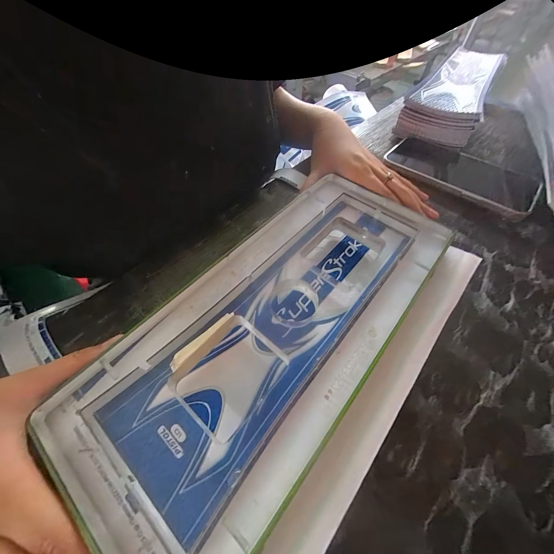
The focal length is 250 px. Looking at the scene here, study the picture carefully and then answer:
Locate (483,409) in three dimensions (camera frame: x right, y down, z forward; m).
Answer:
(0.137, 0.088, 0.165)

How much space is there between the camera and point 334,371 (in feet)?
0.547

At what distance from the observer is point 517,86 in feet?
1.301

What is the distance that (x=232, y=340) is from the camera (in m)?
0.188

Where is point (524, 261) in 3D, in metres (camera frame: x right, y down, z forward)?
(0.235, -0.015, 0.236)

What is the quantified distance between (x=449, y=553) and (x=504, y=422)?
0.082m

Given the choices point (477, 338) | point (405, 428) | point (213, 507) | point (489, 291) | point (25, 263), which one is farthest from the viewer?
point (25, 263)

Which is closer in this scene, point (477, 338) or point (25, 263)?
point (477, 338)

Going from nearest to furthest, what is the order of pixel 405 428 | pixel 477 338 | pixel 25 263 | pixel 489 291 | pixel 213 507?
pixel 213 507, pixel 405 428, pixel 477 338, pixel 489 291, pixel 25 263

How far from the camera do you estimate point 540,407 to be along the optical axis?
0.541 ft

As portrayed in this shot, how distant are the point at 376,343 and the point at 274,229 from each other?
132 millimetres

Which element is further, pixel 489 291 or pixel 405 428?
pixel 489 291

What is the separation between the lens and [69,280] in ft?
0.932

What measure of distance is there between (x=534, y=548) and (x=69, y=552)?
0.228 metres

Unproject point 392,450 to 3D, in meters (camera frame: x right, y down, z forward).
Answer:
(0.071, 0.106, 0.153)

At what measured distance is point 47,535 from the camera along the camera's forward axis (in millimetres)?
113

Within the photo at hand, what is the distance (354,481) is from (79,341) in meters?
0.209

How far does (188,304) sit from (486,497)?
219 mm

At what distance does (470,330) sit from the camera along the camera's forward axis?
0.196 m

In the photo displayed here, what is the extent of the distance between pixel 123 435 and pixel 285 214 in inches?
8.24

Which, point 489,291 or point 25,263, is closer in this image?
point 489,291

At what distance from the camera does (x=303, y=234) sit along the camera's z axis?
0.762 ft

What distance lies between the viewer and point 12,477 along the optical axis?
12.1 cm
